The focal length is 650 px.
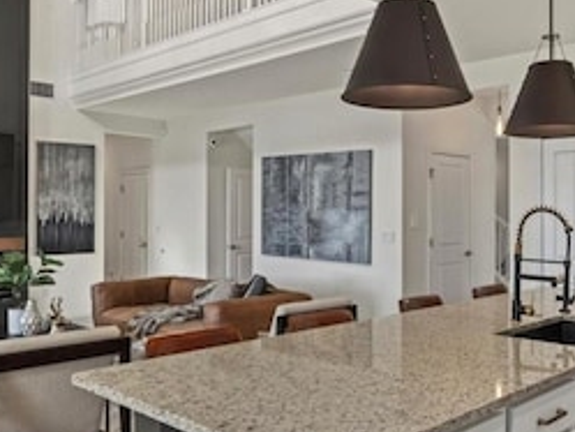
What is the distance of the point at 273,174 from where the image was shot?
7674mm

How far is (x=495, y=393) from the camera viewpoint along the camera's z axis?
1.63 m

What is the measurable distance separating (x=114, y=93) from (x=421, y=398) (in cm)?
686

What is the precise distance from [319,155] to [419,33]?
4909 millimetres

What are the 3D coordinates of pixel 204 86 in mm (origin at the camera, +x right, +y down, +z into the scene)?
(-808, -1348, 7032)

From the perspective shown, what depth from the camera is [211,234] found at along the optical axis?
8.89 m

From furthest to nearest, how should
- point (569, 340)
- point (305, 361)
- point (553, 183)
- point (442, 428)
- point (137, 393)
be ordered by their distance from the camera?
point (553, 183), point (569, 340), point (305, 361), point (137, 393), point (442, 428)

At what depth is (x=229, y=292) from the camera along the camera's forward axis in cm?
617

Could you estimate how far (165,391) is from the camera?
5.87ft

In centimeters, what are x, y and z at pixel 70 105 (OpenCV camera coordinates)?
(-264, -139, 875)

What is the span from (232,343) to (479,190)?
5.00 metres

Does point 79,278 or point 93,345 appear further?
point 79,278

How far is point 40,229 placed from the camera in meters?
8.55

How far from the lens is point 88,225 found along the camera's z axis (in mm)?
8944

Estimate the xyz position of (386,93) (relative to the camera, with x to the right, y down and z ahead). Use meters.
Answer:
(0.37, -0.45, 2.35)

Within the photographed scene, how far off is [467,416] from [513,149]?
4.14 m

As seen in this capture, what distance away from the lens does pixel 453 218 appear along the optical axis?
6.81m

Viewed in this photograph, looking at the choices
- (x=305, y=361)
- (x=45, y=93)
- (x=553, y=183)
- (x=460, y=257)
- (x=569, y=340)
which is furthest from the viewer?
(x=45, y=93)

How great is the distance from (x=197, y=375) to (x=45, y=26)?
7660 millimetres

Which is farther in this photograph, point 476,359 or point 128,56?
point 128,56

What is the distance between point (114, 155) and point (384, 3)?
9.09m

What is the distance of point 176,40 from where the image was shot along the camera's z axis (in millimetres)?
6562

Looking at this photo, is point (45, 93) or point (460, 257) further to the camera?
point (45, 93)
